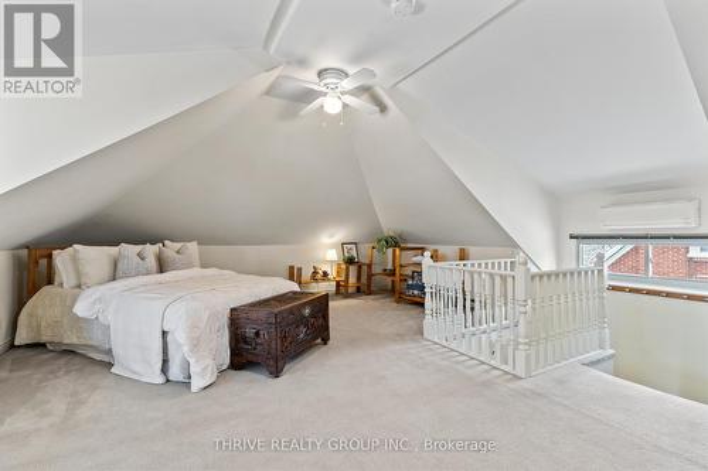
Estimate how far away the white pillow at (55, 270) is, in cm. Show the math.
Endpoints: (56, 249), (57, 286)
Actual span ≈ 36.9 cm
Apparent span = √((57 − 56)² + (286 − 249)²) = 37 px
Focal length ≈ 340 px
Distance from the camera = focal length × actual span ÷ apparent span = 340 × 36.9 ÷ 37 = 339.1 cm
